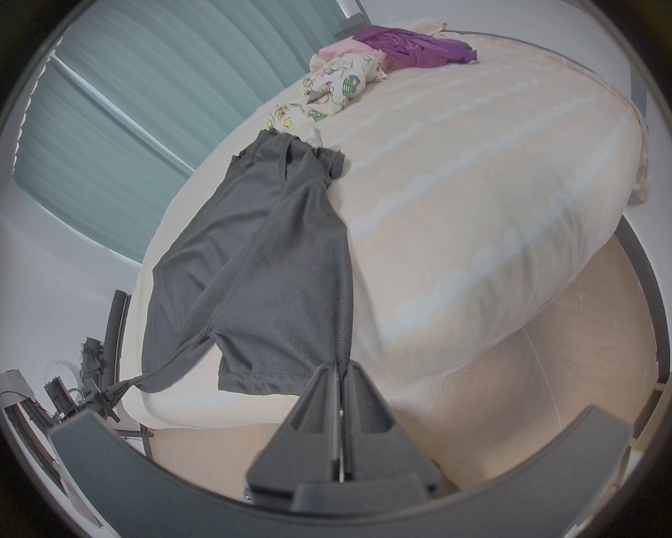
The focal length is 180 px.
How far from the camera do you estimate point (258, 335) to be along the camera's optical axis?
13.7cm

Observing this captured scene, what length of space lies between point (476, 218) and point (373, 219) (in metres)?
0.076

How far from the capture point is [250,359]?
0.138m

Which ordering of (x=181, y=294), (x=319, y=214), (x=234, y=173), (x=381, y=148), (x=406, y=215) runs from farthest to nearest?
(x=234, y=173) → (x=181, y=294) → (x=381, y=148) → (x=319, y=214) → (x=406, y=215)

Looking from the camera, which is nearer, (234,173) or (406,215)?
(406,215)

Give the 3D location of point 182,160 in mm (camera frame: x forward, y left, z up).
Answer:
(1126, 1328, 938)

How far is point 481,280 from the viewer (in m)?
0.094

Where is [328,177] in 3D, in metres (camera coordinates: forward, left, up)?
(0.174, 0.008, 0.094)

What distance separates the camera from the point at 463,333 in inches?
3.77

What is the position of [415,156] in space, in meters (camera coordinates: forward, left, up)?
(0.145, -0.075, 0.106)

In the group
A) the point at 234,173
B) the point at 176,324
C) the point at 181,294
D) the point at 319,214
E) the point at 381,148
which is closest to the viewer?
the point at 319,214

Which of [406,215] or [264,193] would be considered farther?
[264,193]

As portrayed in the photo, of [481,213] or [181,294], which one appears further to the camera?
[181,294]

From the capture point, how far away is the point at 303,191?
15.8cm

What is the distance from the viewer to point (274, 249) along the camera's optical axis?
154 mm

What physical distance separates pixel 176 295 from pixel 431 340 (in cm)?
39.5

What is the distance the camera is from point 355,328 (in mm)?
114

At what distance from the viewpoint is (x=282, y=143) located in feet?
0.788

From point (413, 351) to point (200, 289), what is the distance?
276 millimetres

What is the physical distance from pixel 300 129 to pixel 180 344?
1.333ft

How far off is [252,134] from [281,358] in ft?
2.290

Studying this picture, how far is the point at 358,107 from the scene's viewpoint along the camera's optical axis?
236mm

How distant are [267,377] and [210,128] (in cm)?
180.3
